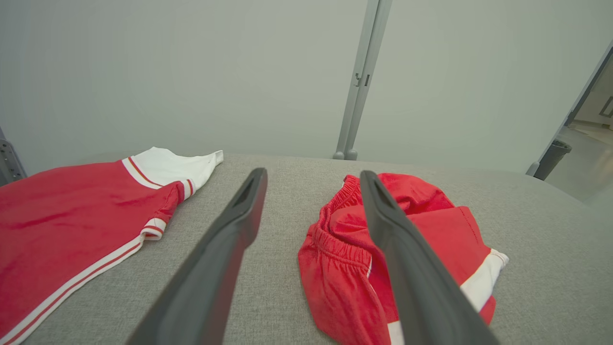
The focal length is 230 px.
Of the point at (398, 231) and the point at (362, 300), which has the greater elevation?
point at (398, 231)
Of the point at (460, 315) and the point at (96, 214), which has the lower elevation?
point at (96, 214)
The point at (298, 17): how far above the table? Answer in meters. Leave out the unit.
0.216
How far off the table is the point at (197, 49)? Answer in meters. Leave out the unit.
0.119
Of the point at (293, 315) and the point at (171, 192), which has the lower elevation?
point at (293, 315)
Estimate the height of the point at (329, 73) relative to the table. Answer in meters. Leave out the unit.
0.098
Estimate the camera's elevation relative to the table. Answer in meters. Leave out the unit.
0.211
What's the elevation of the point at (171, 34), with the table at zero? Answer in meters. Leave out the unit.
0.145
